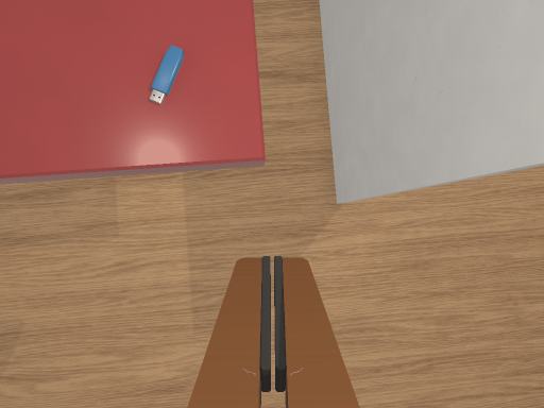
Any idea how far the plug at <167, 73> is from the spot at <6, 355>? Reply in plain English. The spot at <6, 355> lies at a distance from the plug at <167, 73> of about 1.100 m.
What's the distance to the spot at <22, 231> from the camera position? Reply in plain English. The spot at <22, 231> is at a depth of 1.012 m.
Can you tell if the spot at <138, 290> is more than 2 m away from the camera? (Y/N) N
